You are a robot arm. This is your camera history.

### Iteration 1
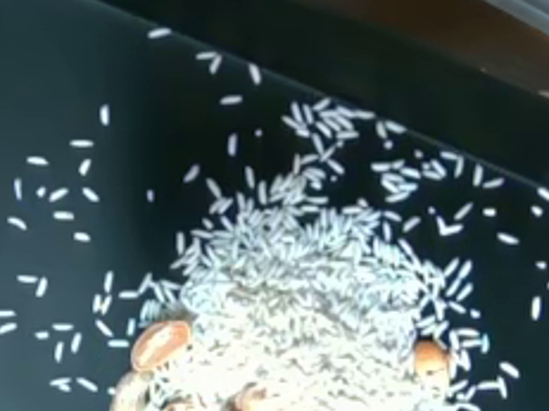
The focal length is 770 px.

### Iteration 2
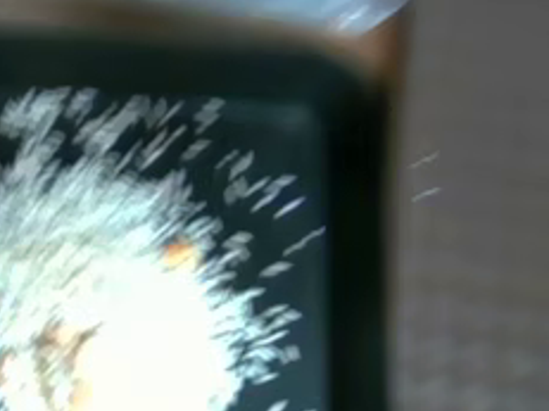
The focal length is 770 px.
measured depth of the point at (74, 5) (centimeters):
32
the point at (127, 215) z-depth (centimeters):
30
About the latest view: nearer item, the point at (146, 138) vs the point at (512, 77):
point at (146, 138)
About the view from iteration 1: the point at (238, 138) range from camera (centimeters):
25
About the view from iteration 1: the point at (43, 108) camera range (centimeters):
24
